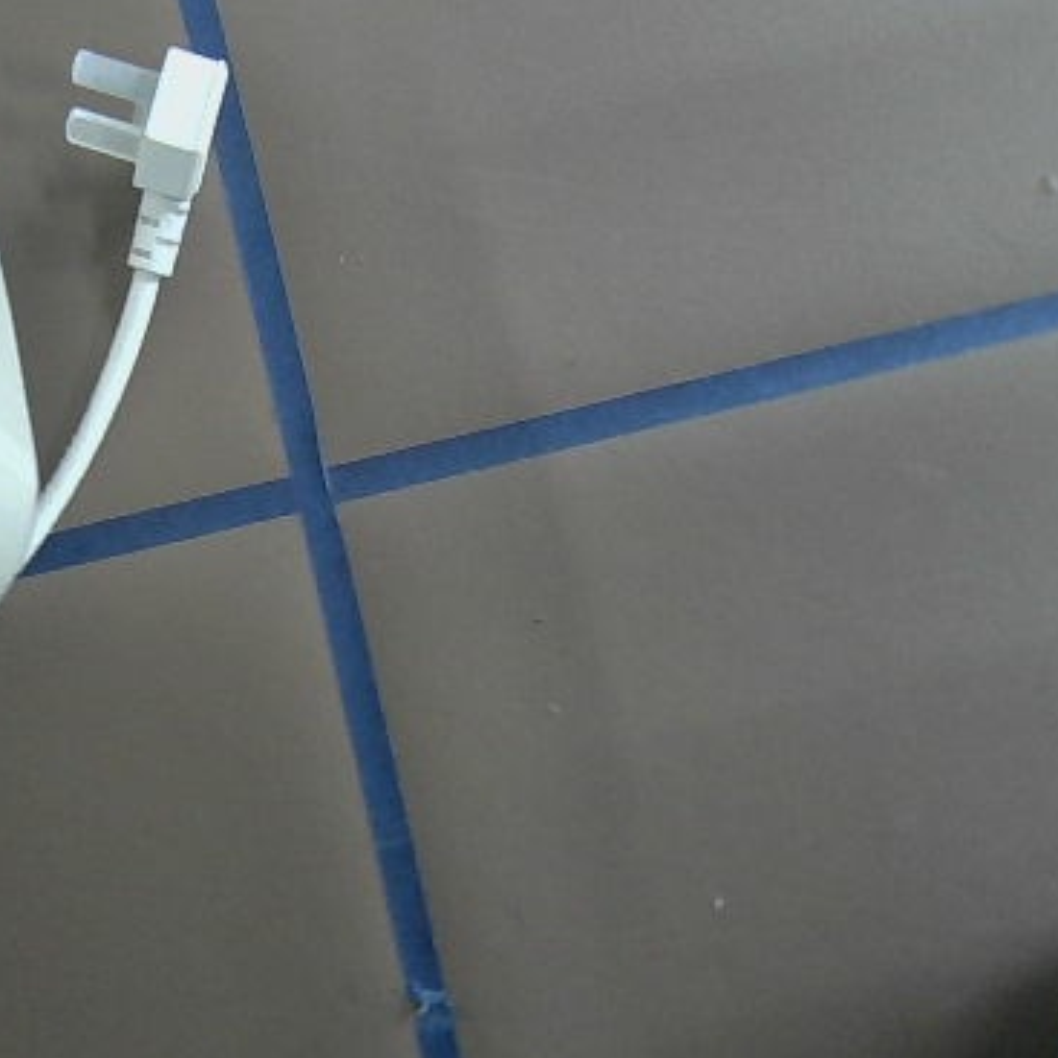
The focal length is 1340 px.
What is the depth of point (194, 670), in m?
0.345
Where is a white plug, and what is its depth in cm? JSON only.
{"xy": [177, 102], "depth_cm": 32.4}
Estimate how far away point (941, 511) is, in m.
0.345
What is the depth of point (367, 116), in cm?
35.5
